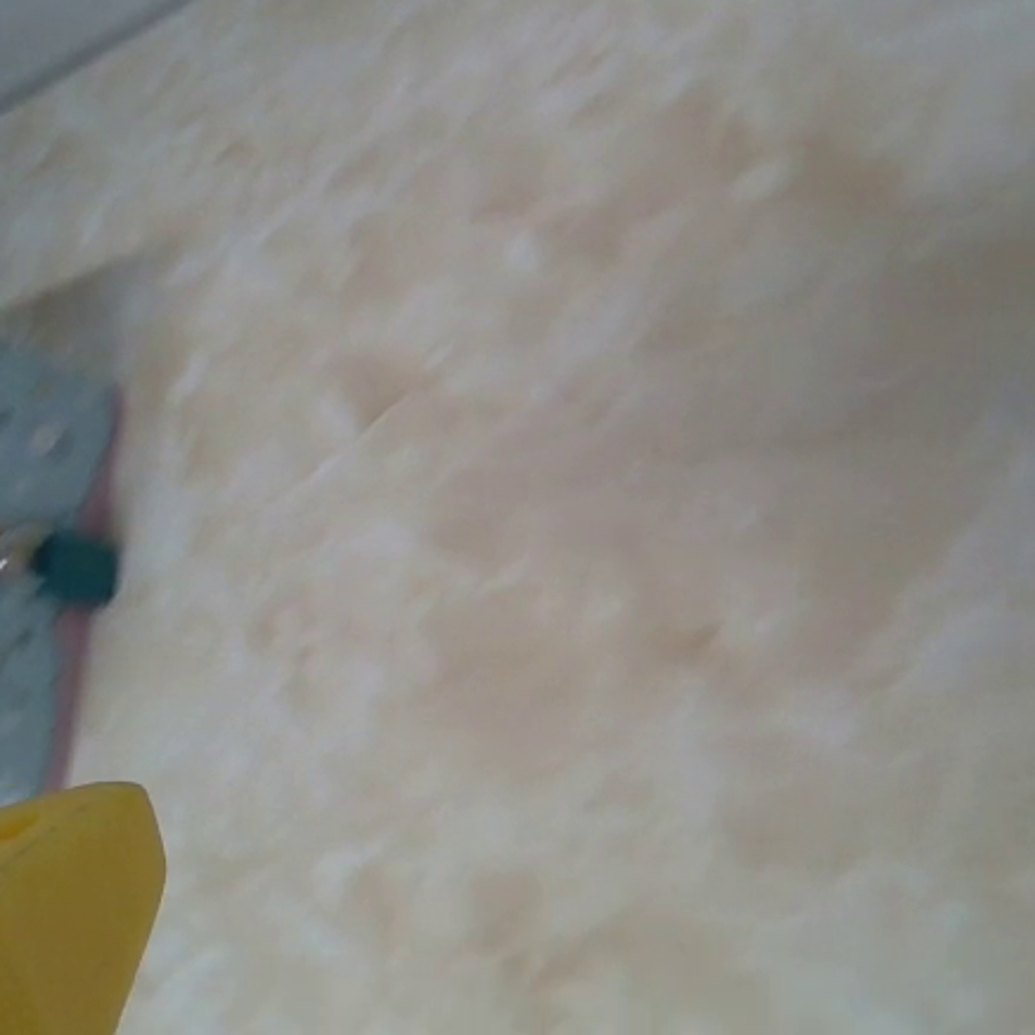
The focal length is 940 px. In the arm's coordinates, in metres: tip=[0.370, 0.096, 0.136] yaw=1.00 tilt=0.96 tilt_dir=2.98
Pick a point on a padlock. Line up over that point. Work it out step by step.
Padlock: pixel (76, 569)
Where the gripper would land: (902, 844)
Gap right in the picture ≈ -0.280 m
Gap up in the picture ≈ 0.097 m
Picture right, in the arm's axes = (cos(yaw), sin(yaw)) = (cos(1.00), sin(1.00)) = (0.540, 0.841)
Picture up, in the arm's axes = (-sin(yaw), cos(yaw)) = (-0.841, 0.540)
Move = gap right × picture right + gap up × picture up = -0.280 × (0.540, 0.841) + 0.097 × (-0.841, 0.540) = (-0.233, -0.183) m
Goal = tip + move = (0.370, 0.096) + (-0.233, -0.183) = (0.137, -0.087) m
Length of the move = √((-0.233)² + (-0.183)²) = 0.296 m
Lined up before the move (within 0.02 m)? 0.296 ≥ 0.02, so no
